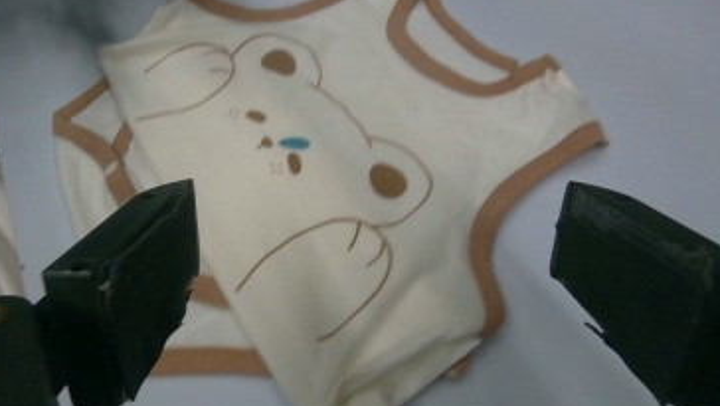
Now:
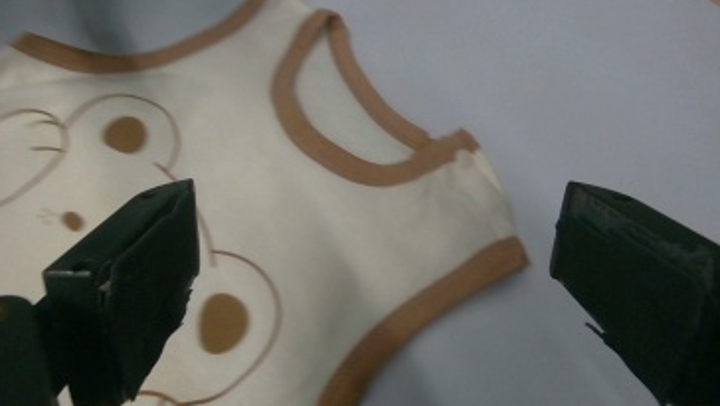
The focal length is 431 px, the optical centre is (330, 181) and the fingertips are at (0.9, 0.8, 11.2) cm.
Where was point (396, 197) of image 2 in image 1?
[501, 102]
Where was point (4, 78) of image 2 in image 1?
[177, 20]
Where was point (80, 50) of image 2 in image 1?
[232, 4]
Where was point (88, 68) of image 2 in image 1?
[241, 16]
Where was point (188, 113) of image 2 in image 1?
[325, 50]
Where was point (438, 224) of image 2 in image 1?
[536, 118]
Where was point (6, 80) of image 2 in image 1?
[179, 22]
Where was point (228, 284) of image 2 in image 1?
[384, 157]
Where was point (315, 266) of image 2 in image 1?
[448, 147]
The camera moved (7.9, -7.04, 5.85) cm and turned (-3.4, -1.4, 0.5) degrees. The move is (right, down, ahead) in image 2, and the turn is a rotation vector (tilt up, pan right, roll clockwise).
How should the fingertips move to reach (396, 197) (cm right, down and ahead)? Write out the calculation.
In image 1: (501, 102)
Lens distortion: small
Without the rotation = (501, 102) rotated by (3.4, 1.4, -0.5) degrees = (515, 73)
Shift in y = 73 - 197 = -124 px
Pixels from centre = 73 - 181 = -108 px
Depth = (focal length * move down - pixels from centre * move ahead) / shift = (431 * (-7.04) - (-108) * 5.85) / (-124) = (-3034.24 - (-631.8)) / (-124) = -2402.44 / (-124) = 19.4 cm
Right of the camera = (x - centre x) * depth / focal length = (396 - 330) * 19.4 / 431 = 3.0 cm
Down from the camera = (y - centre y) * depth / focal length = (197 - 181) * 19.4 / 431 = 0.7 cm
Offset = (right, down, depth) - fingertips = (3.0, 0.7, 19.4) - (0.9, 0.8, 11.2) = (2.1, -0.1, 8.2) cm
If I closed now, would that point be between the fingertips? no
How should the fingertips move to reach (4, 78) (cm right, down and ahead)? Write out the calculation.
In image 1: (177, 20)
Lens distortion: small
Without the rotation = (177, 20) rotated by (3.4, 1.4, -0.5) degrees = (184, -7)
Shift in x = 184 - 4 = 180 px
Pixels from centre = 184 - 330 = -146 px
Depth = (focal length * move right - pixels from centre * move ahead) / shift = (431 * 7.9 - (-146) * 5.85) / 180 = (3404.9 - (-854.1)) / 180 = 4259 / 180 = 23.7 cm
Right of the camera ~ -18.1 cm
Down from the camera ~ -5.7 cm
Offset = (right, down, depth) - fingertips = (-18.1, -5.7, 23.7) - (0.9, 0.8, 11.2) = (-19.0, -6.5, 12.5) cm
If I closed now, would that point be between the fingertips? no
